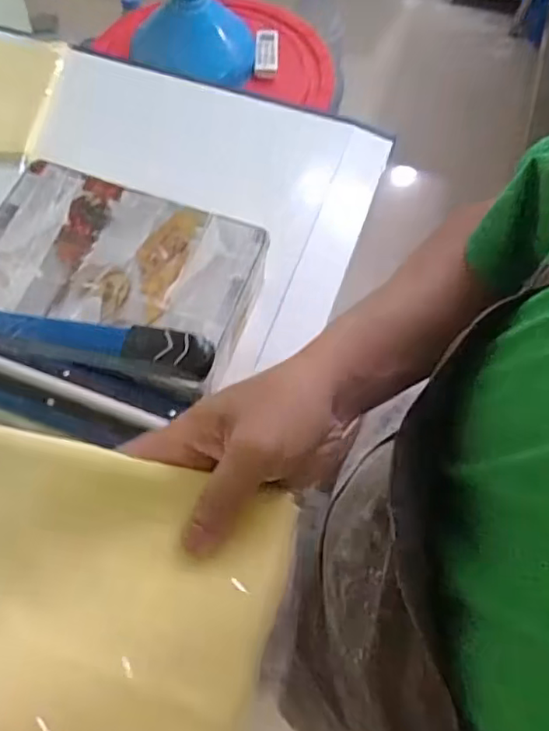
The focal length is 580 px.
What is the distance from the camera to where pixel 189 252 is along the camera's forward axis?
0.63 metres

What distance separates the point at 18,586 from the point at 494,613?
22.2 cm

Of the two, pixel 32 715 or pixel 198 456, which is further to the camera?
pixel 198 456

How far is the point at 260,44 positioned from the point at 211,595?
4.549 ft

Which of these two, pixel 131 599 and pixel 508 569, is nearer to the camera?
pixel 508 569

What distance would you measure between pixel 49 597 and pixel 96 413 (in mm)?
268

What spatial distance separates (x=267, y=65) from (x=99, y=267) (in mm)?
945

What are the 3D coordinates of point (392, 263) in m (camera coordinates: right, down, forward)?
(0.419, -0.397, 2.283)

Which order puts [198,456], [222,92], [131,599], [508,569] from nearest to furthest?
[508,569] → [131,599] → [198,456] → [222,92]

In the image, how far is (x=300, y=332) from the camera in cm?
106.4

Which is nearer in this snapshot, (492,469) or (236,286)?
(492,469)

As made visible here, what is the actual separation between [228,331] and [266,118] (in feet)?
1.44

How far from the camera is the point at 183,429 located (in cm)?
32.0

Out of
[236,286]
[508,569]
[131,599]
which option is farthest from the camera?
[236,286]

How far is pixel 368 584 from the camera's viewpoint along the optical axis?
0.41 metres

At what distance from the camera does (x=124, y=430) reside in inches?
21.11

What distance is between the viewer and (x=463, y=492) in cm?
29.1

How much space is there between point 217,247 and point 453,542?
1.399ft

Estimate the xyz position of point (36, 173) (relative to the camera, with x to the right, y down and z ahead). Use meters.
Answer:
(-0.286, -0.229, 0.643)

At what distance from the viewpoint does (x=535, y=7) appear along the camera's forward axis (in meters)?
2.38

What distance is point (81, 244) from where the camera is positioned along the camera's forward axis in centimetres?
61.5

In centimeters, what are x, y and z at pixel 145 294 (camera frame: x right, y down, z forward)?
(-13.8, -7.6, 58.7)

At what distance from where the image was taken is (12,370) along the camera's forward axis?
21.25 inches
